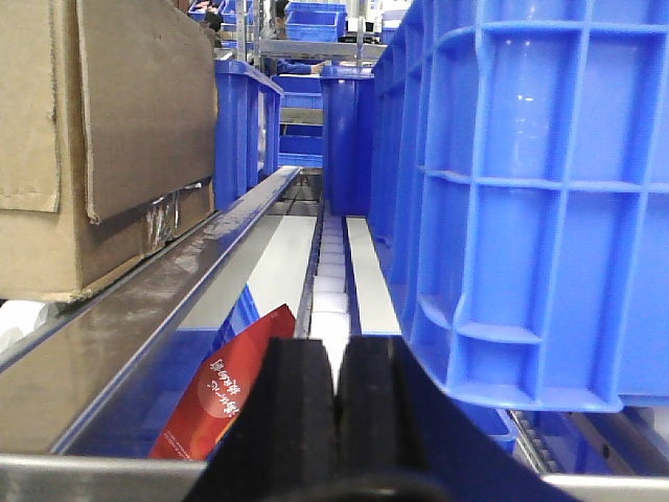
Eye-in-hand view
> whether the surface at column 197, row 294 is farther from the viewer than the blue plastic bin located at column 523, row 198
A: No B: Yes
B
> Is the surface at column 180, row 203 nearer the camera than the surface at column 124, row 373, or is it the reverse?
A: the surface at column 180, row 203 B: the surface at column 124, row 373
B
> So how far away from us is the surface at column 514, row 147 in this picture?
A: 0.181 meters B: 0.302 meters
A
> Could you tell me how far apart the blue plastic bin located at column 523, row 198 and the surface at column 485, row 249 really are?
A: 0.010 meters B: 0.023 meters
B
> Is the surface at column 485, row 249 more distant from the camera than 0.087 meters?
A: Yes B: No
A
